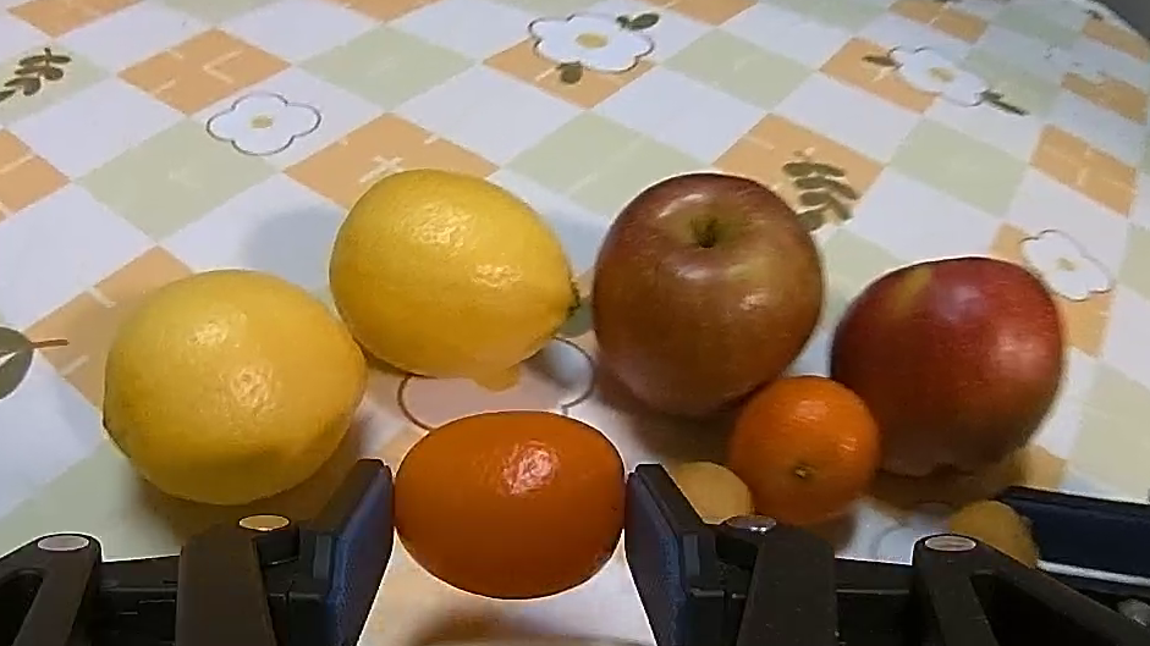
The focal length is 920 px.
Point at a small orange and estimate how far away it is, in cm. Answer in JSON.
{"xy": [505, 502], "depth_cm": 14.5}
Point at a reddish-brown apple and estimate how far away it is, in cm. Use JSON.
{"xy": [708, 271], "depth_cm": 21.8}
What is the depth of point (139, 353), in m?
0.190
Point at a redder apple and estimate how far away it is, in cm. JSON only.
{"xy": [952, 348], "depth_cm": 20.9}
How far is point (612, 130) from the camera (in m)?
0.355
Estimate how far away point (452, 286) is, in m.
0.225
